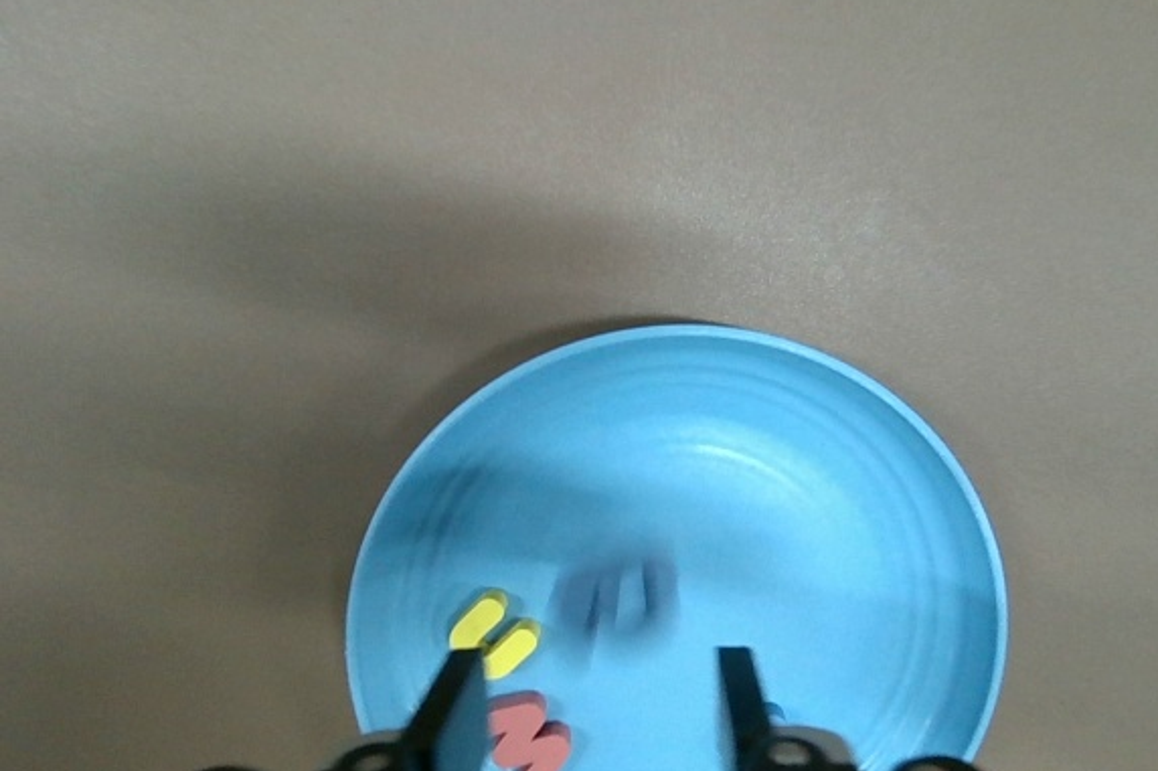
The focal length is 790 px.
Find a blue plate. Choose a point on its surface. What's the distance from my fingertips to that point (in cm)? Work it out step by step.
Where the fingertips would meet: pixel (600, 682), depth ~ 16.4 cm
Blue plate: pixel (673, 494), depth ~ 24.3 cm
Forward = object depth - fingertip depth = 24.3 - 16.4 = 7.9 cm
Right of the fingertips ~ 1.7 cm
Down from the fingertips ~ -3.0 cm
Distance = sqrt(forward**2 + right**2 + down**2) = sqrt(7.9**2 + 1.7**2 + (-3.0)**2) = 8.6 cm
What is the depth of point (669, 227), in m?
0.232
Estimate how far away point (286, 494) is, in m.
0.242
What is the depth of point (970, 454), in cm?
25.0
